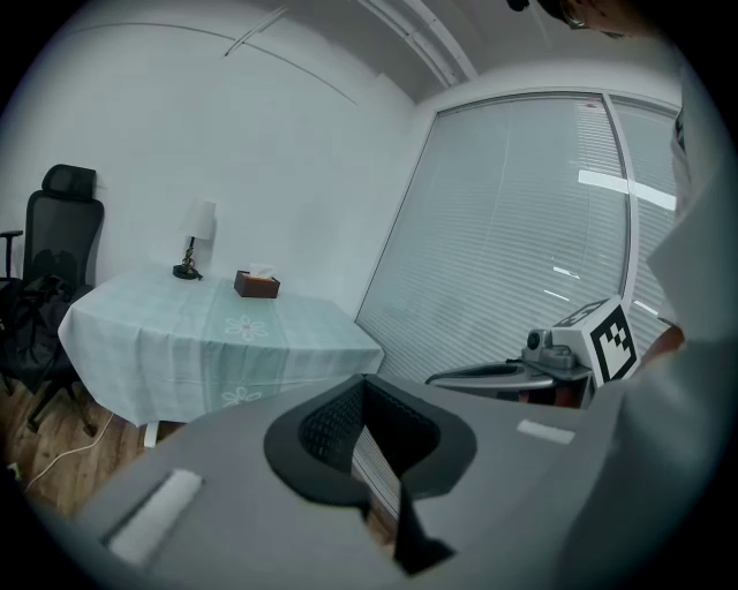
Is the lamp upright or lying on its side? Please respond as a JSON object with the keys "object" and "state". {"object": "lamp", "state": "upright"}
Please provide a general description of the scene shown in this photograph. The photograph is a wide, fisheye view of an indoor room with pale walls and a wood-look floor, with grey and black gripper equipment in the foreground. A table covered with a pale cloth stands against the wall, beside a black office chair. A large window or glass partition with blinds occupies the right side, where part of a person is also visible.
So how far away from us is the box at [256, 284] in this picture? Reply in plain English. The depth is 77.3 cm.
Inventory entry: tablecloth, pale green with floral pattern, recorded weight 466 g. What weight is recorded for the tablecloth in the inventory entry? The recorded weight of the tablecloth is 466 g.
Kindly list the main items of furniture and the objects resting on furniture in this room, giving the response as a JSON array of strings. ["table with tablecloth", "office chair", "table lamp", "tissue box"]
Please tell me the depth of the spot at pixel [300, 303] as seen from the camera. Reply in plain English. Somewhere near 98.5 cm.
